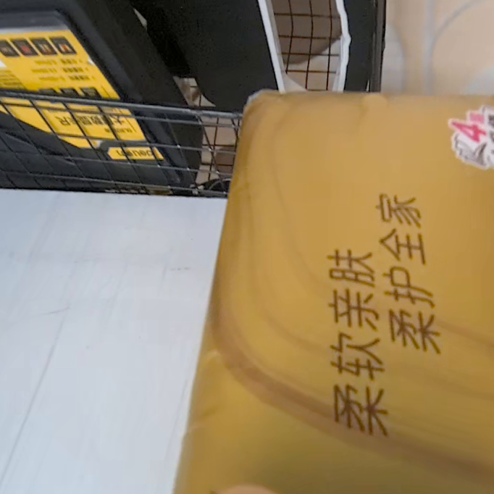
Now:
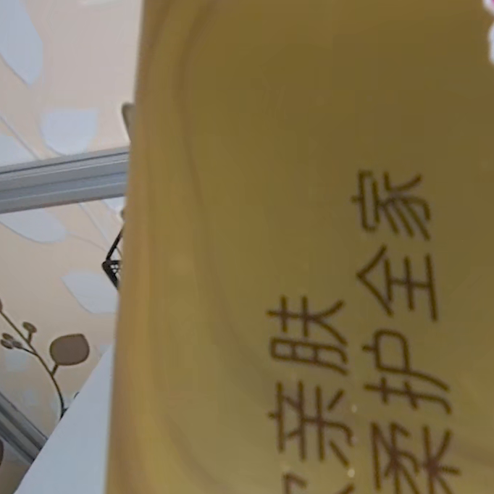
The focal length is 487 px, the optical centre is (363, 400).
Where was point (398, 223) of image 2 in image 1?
moved
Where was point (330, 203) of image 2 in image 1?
moved
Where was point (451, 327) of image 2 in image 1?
moved
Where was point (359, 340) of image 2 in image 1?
moved
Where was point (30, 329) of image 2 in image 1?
out of view
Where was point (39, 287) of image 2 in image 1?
out of view
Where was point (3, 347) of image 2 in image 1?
out of view
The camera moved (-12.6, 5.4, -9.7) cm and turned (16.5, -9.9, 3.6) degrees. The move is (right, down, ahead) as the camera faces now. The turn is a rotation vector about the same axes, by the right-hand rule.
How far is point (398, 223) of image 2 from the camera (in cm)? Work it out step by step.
Same point in image 1: it moved, so can't triangulate
Depth ≈ 6.5 cm
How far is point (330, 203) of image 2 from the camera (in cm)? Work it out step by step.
Same point in image 1: it moved, so can't triangulate
Depth ≈ 6.4 cm
